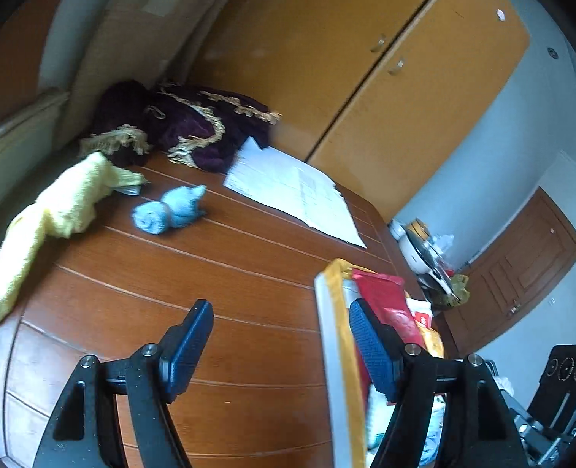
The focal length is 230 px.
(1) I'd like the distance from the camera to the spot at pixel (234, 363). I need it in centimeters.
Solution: 17.4 centimeters
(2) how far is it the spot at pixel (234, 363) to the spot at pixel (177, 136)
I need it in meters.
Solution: 0.320 meters
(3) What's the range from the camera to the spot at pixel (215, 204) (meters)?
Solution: 0.308 meters
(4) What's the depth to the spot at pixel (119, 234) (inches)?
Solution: 7.5 inches
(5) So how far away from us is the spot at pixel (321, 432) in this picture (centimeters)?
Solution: 16.0 centimeters
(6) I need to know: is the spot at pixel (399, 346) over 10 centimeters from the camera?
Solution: no
